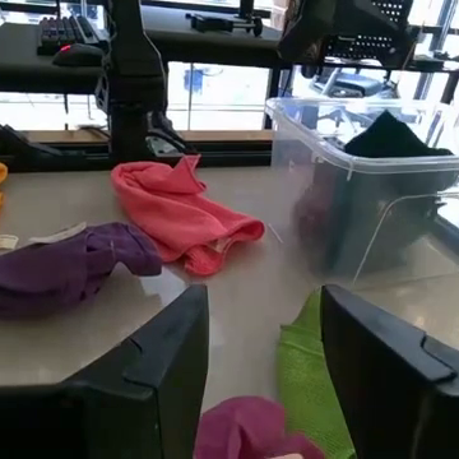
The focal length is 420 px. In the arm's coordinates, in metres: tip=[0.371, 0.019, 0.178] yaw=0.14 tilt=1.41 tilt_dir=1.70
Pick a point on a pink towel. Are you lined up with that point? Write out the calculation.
Pink towel: at (241, 427)
Going straight down, the gripper lands: below the picture
Gap right in the picture ≈ 0.007 m
Gap up in the picture ≈ 0.056 m
Picture right, in the arm's axes = (cos(yaw), sin(yaw)) = (cos(0.14), sin(0.14)) = (0.990, 0.140)
Picture up, in the arm's axes = (-sin(yaw), cos(yaw)) = (-0.140, 0.990)
Move = gap right × picture right + gap up × picture up = 0.007 × (0.990, 0.140) + 0.056 × (-0.140, 0.990) = (-0.001, 0.056) m
Target = tip + move = (0.371, 0.019) + (-0.001, 0.056) = (0.370, 0.075) m
Distance to move = √((-0.001)² + 0.056²) = 0.056 m
Lined up (within 0.02 m)? 0.056 ≥ 0.02, so no
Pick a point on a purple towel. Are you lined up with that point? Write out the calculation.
Purple towel: at (40, 279)
Going straight down, the gripper lands: below the picture
Gap right in the picture ≈ -0.144 m
Gap up in the picture ≈ 0.168 m
Picture right, in the arm's axes = (cos(yaw), sin(yaw)) = (cos(0.14), sin(0.14)) = (0.990, 0.140)
Picture up, in the arm's axes = (-sin(yaw), cos(yaw)) = (-0.140, 0.990)
Move = gap right × picture right + gap up × picture up = -0.144 × (0.990, 0.140) + 0.168 × (-0.140, 0.990) = (-0.166, 0.146) m
Target = tip + move = (0.371, 0.019) + (-0.166, 0.146) = (0.205, 0.165) m
Distance to move = √((-0.166)² + 0.146²) = 0.221 m
Lined up (within 0.02 m)? 0.221 ≥ 0.02, so no
